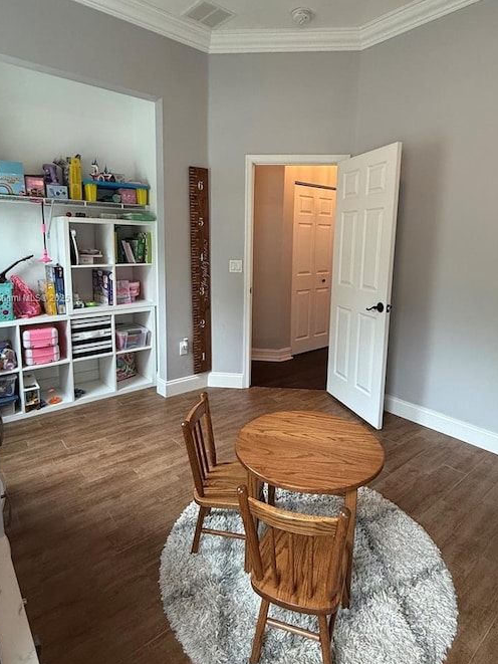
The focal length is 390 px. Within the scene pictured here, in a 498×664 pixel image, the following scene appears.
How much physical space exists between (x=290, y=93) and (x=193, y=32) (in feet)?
3.01

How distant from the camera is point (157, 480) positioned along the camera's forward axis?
7.83 ft

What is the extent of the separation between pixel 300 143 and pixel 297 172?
128cm

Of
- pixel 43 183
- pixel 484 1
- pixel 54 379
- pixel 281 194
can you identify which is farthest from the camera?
pixel 281 194

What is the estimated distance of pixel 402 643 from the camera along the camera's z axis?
1.48m

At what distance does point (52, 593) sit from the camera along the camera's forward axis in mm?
1685

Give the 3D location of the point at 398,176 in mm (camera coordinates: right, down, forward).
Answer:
(1021, -1069, 2518)

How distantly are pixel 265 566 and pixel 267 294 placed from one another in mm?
3441

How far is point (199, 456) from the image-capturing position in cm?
177

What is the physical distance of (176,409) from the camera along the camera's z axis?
10.8ft

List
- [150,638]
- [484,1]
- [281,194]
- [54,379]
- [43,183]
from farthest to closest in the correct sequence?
[281,194] > [54,379] > [43,183] > [484,1] > [150,638]

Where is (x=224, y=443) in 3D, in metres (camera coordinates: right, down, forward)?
(-0.17, 0.77, 2.79)

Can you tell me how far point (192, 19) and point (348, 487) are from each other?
11.1ft

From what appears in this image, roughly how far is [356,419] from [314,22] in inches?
125

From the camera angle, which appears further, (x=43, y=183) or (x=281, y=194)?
(x=281, y=194)

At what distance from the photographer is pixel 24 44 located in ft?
7.65

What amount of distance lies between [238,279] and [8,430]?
2120 mm

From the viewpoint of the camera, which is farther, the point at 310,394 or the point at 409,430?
the point at 310,394

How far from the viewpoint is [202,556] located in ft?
6.05

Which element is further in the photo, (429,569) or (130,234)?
(130,234)

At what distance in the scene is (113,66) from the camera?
8.82 feet

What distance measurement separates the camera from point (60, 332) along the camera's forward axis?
3196 mm

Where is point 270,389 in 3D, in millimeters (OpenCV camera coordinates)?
(214, 534, 3769)
